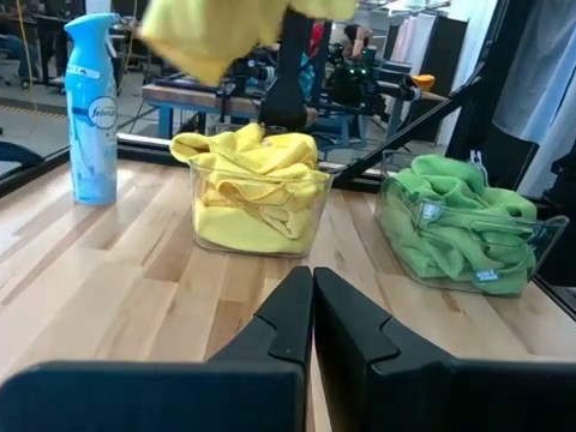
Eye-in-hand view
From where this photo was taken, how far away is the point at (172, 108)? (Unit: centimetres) 185.6 centimetres from the camera.
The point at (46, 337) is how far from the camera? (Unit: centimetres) About 30.5 centimetres from the camera.
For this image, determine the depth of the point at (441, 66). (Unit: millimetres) About 4481 millimetres.
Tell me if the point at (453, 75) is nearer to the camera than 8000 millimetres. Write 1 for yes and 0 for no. 1
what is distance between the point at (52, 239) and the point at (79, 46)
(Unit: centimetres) The distance is about 23.3 centimetres.
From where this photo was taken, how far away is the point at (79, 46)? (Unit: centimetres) That's 45.9 centimetres.
